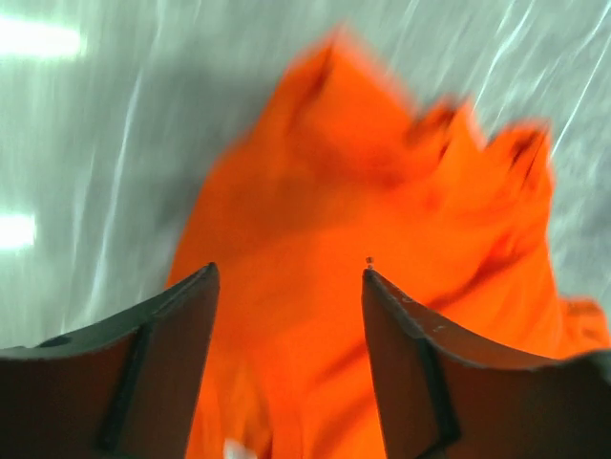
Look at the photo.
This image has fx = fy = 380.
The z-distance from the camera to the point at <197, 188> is 18 cm.
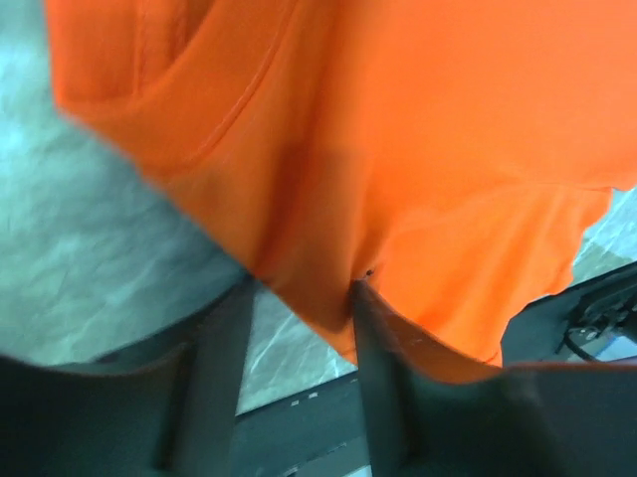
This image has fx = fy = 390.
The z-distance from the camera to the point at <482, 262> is 21 cm.
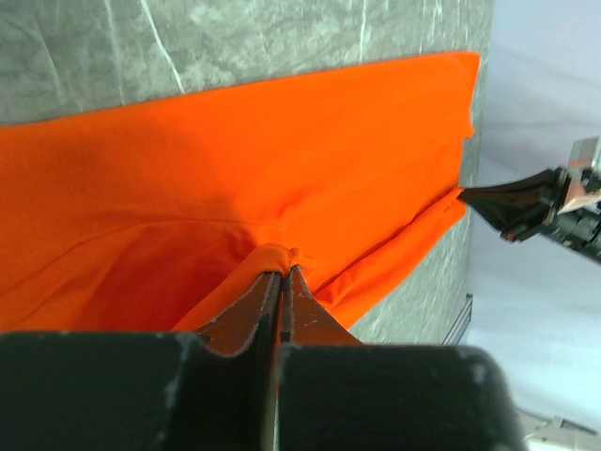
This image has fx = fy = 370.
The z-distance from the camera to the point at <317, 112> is 26 cm.
